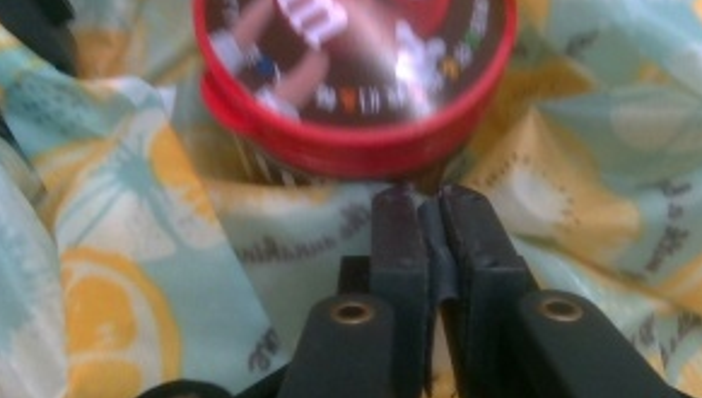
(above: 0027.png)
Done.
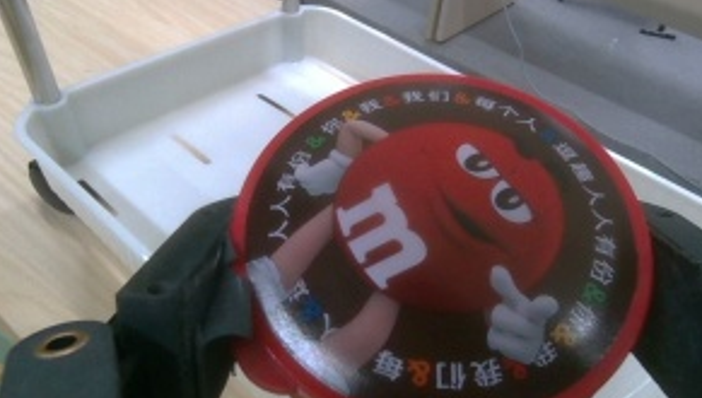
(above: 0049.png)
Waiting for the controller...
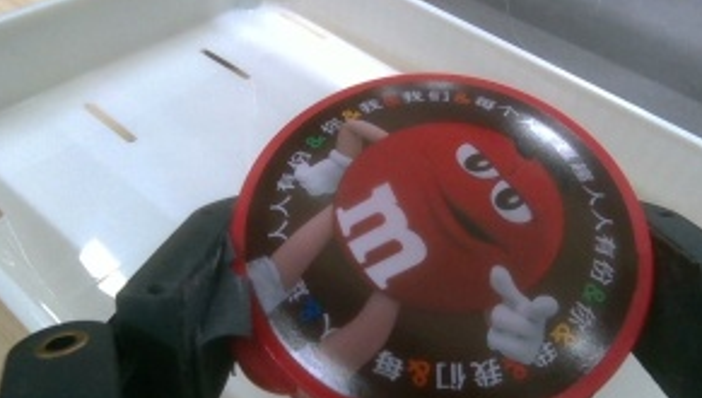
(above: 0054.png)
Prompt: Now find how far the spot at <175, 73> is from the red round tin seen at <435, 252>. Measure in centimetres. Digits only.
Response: 21

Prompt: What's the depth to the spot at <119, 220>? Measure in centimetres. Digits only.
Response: 20

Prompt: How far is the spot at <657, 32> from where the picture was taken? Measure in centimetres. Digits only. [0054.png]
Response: 167

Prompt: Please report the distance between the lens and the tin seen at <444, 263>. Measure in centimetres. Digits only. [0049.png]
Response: 8

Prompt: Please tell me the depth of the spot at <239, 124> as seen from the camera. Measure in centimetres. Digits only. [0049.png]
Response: 32

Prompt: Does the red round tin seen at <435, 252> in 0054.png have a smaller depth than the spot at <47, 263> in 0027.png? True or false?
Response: True

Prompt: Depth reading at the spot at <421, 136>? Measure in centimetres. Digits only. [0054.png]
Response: 9

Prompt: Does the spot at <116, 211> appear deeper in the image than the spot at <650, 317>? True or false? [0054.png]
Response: True

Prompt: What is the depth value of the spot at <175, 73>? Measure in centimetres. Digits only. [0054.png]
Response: 26

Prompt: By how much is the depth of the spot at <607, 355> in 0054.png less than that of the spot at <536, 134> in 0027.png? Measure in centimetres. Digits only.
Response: 4

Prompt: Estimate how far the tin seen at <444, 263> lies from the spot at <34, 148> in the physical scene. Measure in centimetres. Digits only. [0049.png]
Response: 22

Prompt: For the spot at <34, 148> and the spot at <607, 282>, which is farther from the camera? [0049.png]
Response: spot at <34, 148>

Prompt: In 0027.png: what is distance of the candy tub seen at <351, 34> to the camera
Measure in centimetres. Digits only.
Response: 10

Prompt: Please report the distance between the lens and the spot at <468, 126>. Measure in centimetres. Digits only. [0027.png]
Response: 9

